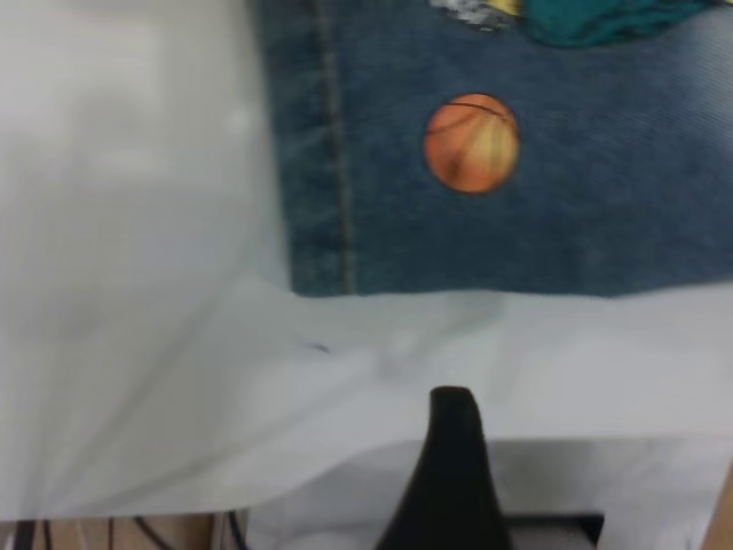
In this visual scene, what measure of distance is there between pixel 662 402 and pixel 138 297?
0.20m

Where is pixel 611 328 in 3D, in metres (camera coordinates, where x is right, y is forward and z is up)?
(0.085, 0.252, -0.016)

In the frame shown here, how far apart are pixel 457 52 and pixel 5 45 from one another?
4.55 inches

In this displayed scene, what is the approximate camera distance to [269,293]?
0.713ft

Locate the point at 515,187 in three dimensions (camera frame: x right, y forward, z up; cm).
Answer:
(4.3, 21.2, 2.9)

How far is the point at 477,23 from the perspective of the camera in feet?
0.63

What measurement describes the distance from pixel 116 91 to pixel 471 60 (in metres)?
0.10

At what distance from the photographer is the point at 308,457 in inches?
9.62

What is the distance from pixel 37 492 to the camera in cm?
22.6

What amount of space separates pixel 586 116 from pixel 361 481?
14.6 centimetres

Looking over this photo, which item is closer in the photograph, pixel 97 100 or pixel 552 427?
pixel 97 100

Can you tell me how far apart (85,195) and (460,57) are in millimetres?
110

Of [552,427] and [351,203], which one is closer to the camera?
[351,203]

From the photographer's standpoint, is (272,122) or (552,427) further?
(552,427)

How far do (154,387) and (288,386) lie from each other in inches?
1.64

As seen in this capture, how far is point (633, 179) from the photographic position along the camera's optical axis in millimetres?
217

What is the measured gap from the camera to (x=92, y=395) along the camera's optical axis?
21.7 cm

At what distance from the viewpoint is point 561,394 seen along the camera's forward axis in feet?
0.85

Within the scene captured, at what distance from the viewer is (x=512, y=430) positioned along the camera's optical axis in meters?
0.26

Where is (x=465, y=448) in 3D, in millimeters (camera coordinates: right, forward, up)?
(13, 102, -24)

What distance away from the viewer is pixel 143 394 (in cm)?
22.0
